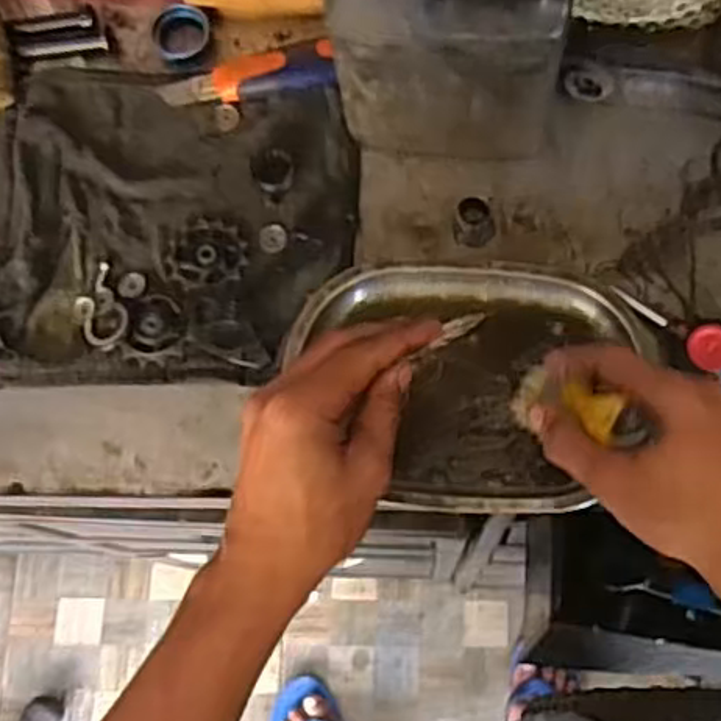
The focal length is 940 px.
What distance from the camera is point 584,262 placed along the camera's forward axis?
1.985ft

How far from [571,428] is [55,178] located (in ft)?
1.239

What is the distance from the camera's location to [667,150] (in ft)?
2.028

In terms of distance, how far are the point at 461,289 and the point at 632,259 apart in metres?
0.115

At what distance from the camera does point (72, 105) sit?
64.6 centimetres

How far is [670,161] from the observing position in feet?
2.022

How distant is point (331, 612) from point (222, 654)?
38.08 inches

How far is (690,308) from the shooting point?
1.920 ft

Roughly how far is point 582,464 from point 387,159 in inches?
10.46

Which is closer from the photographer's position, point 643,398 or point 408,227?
point 643,398

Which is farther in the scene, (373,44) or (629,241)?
(629,241)

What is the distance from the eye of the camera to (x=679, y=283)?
58.9 cm

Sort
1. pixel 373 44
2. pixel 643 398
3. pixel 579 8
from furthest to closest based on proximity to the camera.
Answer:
pixel 579 8, pixel 373 44, pixel 643 398

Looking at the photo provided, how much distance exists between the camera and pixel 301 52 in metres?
0.624

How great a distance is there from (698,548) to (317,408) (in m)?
0.189

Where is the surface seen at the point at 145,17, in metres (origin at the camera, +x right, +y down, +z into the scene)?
(-0.146, -0.237, 0.673)

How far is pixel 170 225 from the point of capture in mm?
629

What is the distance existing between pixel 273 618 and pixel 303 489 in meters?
0.059

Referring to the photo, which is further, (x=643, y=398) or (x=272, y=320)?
(x=272, y=320)

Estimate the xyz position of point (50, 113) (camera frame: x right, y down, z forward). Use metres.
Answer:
(-0.201, -0.163, 0.647)

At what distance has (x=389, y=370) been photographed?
1.520 feet

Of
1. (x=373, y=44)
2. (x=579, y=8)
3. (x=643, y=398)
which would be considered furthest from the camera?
(x=579, y=8)

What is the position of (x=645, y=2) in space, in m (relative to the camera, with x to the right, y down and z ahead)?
(0.181, -0.227, 0.580)
